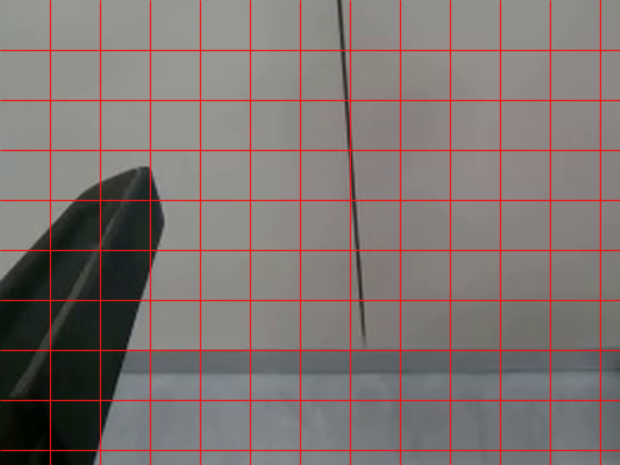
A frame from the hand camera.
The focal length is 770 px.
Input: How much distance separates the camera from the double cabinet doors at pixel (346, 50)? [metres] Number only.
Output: 0.546
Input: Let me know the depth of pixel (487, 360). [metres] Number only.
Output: 0.882
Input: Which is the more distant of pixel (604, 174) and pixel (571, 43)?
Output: pixel (604, 174)
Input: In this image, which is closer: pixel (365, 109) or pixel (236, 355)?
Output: pixel (365, 109)
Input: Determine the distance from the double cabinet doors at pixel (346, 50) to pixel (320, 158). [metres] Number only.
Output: 0.102
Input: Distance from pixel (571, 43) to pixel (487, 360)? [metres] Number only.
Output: 0.457
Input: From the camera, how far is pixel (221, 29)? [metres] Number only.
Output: 0.541
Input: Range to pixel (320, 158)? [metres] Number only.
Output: 0.617
